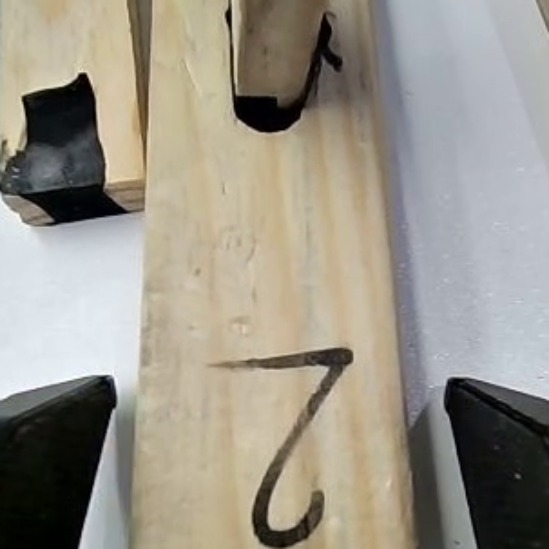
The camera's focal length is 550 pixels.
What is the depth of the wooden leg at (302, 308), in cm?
9.4
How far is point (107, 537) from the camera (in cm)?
10.4
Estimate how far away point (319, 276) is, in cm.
9.0
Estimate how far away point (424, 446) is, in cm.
10.5
